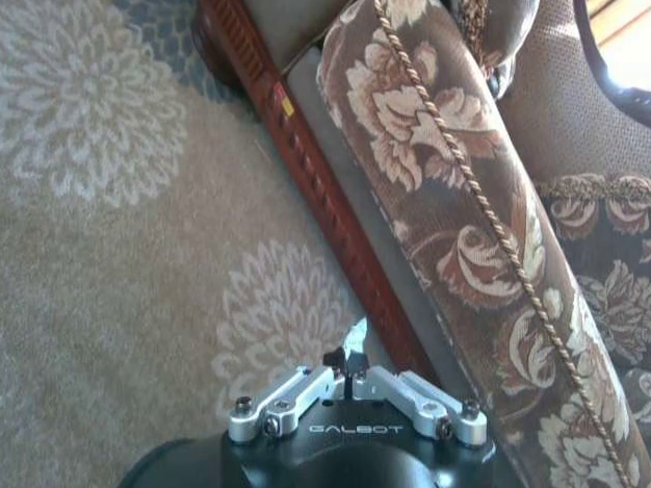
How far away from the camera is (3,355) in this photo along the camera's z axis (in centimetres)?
40.2

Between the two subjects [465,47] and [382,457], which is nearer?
[382,457]

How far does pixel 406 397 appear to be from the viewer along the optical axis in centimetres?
14.5

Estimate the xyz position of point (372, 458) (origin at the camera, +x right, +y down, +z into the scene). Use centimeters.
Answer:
(1.6, 5.5, 11.6)

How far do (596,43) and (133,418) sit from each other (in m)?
1.578

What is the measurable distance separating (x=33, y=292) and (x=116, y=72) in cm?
33.2

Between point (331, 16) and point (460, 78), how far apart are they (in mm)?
241

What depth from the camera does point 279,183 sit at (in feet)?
2.740

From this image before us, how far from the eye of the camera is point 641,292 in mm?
1043

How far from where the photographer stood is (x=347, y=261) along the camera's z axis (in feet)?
2.518

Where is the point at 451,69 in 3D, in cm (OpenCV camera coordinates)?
(20.5, -21.2, 54.6)

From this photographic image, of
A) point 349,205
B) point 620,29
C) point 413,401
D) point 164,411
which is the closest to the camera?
point 413,401

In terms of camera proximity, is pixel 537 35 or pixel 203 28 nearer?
pixel 203 28

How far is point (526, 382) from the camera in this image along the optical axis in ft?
2.038

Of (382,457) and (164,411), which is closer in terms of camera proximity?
(382,457)

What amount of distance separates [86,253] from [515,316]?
697 millimetres

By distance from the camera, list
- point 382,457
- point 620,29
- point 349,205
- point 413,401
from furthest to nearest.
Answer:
point 620,29 → point 349,205 → point 413,401 → point 382,457

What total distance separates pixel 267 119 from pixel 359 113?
0.790 ft

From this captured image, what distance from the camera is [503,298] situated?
59.0 centimetres

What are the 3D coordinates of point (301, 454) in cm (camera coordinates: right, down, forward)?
(-0.8, 5.5, 11.8)

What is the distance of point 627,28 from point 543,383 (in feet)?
5.111

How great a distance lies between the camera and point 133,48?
0.657 meters

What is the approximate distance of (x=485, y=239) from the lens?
573 millimetres
